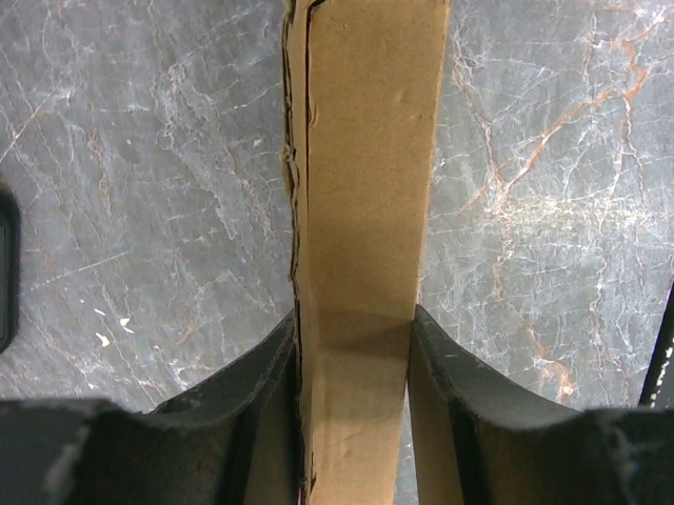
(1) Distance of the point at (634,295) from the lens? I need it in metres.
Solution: 0.240 m
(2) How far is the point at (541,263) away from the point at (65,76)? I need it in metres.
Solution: 0.275 m
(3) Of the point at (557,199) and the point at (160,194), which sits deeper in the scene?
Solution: the point at (160,194)
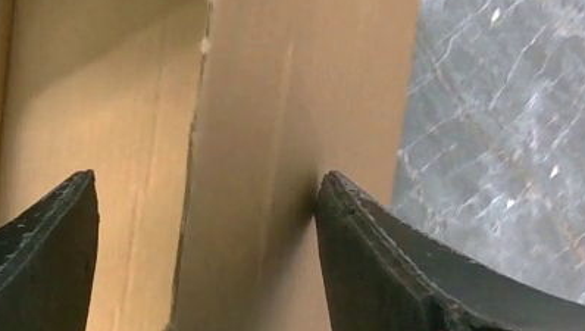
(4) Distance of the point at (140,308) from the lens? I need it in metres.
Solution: 0.252 m
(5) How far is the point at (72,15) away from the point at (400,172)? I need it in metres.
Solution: 0.146 m
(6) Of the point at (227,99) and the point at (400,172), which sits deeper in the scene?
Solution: the point at (400,172)
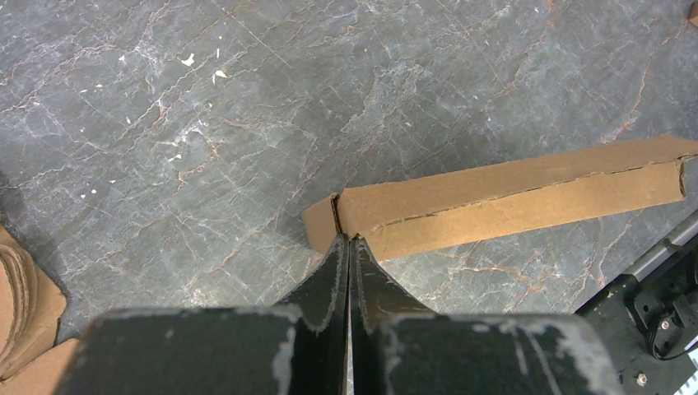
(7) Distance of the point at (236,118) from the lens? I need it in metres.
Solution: 0.276 m
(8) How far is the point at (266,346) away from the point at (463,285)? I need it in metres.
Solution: 0.296 m
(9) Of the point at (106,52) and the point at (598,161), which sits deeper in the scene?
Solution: the point at (106,52)
